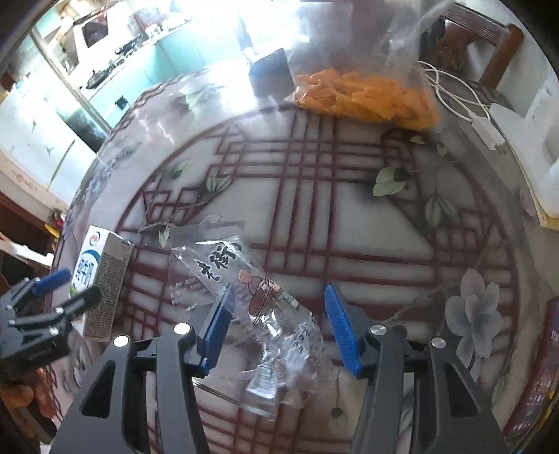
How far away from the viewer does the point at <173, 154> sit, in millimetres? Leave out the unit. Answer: 230
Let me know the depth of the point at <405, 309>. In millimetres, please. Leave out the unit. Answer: 124
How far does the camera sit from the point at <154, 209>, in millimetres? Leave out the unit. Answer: 201
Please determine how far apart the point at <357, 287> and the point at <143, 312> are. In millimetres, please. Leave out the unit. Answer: 183
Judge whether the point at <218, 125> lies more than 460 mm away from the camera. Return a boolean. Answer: false
